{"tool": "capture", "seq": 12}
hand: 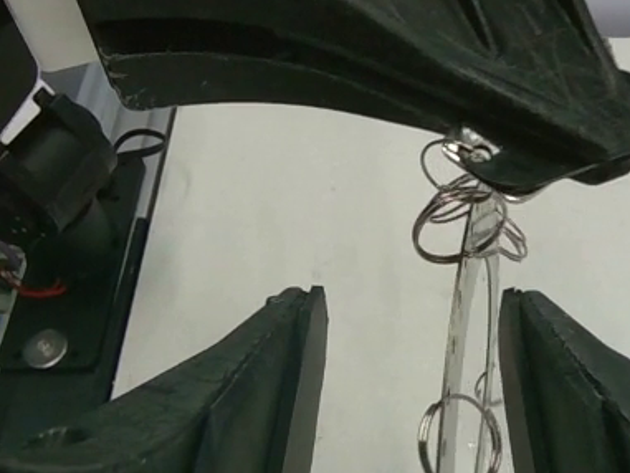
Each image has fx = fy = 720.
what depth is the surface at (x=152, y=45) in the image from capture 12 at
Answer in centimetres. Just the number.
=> 16.7
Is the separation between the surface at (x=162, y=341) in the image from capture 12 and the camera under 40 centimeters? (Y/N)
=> N
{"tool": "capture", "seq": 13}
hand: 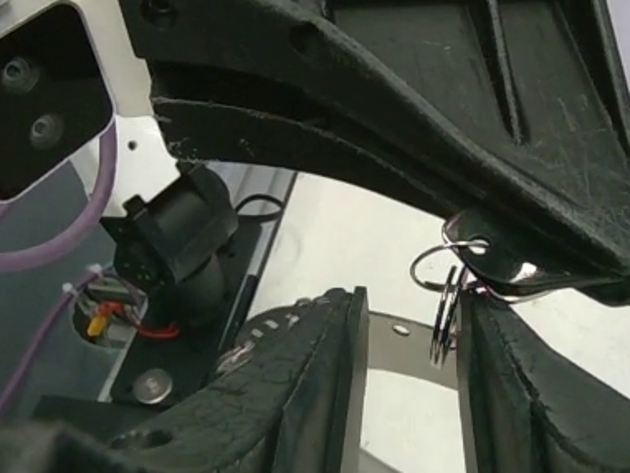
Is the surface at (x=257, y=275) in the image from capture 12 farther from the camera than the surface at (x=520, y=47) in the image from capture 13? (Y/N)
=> Y
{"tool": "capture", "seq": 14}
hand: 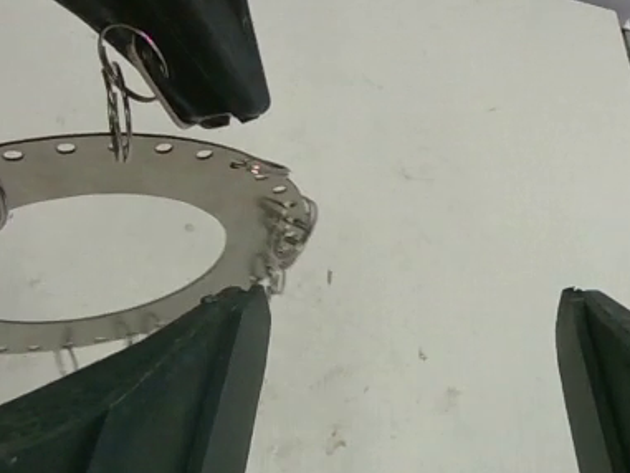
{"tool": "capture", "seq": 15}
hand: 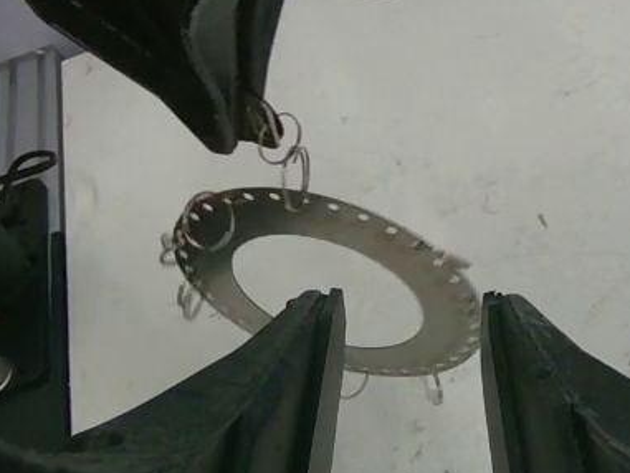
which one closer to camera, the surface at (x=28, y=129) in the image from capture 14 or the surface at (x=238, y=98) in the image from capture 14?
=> surface at (x=238, y=98) in the image from capture 14
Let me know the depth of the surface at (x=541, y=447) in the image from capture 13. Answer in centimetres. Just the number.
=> 6.6
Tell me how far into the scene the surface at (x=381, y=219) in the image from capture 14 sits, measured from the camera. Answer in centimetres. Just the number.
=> 59.8
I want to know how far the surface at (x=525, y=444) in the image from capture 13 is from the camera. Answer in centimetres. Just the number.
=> 7.3
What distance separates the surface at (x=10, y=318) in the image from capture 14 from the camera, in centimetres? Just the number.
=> 49.1
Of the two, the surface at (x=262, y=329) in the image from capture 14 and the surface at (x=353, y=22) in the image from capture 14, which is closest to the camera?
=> surface at (x=262, y=329) in the image from capture 14
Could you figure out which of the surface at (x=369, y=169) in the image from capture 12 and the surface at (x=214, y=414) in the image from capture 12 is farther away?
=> surface at (x=369, y=169) in the image from capture 12
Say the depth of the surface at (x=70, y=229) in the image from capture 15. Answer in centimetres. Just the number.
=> 61.9
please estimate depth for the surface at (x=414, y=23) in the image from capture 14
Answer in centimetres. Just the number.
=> 71.6
